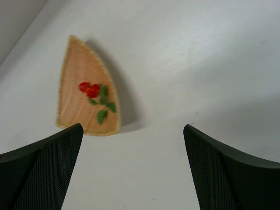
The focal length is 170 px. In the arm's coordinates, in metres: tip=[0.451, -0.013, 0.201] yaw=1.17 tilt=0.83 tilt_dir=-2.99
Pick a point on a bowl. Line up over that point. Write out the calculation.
Bowl: at (75, 110)
Spot straight below the gripper: (188, 98)
Gap right in the picture ≈ -0.277 m
Gap up in the picture ≈ -0.050 m
Picture right, in the arm's axes = (cos(yaw), sin(yaw)) = (cos(1.17), sin(1.17)) = (0.390, 0.921)
Picture up, in the arm's axes = (-sin(yaw), cos(yaw)) = (-0.921, 0.390)
Move = gap right × picture right + gap up × picture up = -0.277 × (0.390, 0.921) + (-0.050) × (-0.921, 0.390) = (-0.062, -0.275) m
New position = tip + move = (0.451, -0.013) + (-0.062, -0.275) = (0.389, -0.288) m
Distance to move = √((-0.062)² + (-0.275)²) = 0.282 m
Already lined up (within 0.02 m)? 0.282 ≥ 0.02, so no
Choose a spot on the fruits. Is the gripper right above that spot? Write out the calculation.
Fruits: at (90, 90)
Spot straight below the gripper: (188, 98)
Gap right in the picture ≈ -0.203 m
Gap up in the picture ≈ 0.004 m
Picture right, in the arm's axes = (cos(yaw), sin(yaw)) = (cos(1.17), sin(1.17)) = (0.390, 0.921)
Picture up, in the arm's axes = (-sin(yaw), cos(yaw)) = (-0.921, 0.390)
Move = gap right × picture right + gap up × picture up = -0.203 × (0.390, 0.921) + 0.004 × (-0.921, 0.390) = (-0.083, -0.185) m
New position = tip + move = (0.451, -0.013) + (-0.083, -0.185) = (0.368, -0.198) m
Distance to move = √((-0.083)² + (-0.185)²) = 0.203 m
Lined up (within 0.02 m)? 0.203 ≥ 0.02, so no
